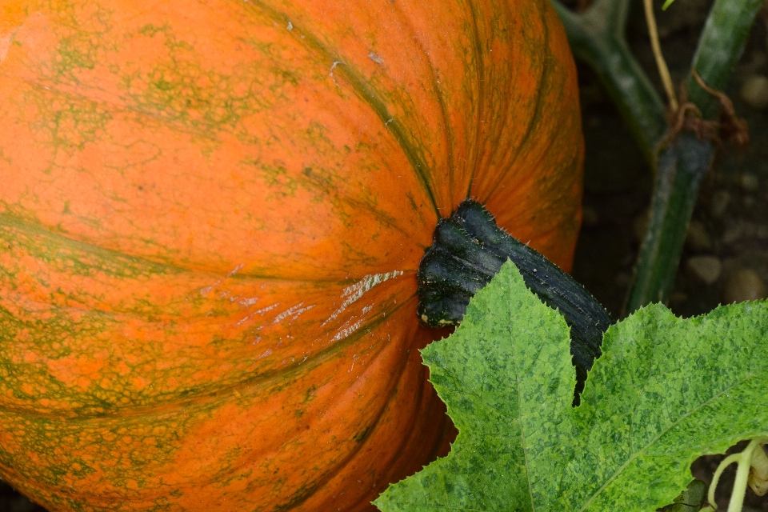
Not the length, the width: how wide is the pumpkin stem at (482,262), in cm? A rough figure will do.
Around 5 centimeters
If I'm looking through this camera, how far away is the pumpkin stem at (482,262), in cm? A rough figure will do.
Around 61 centimeters
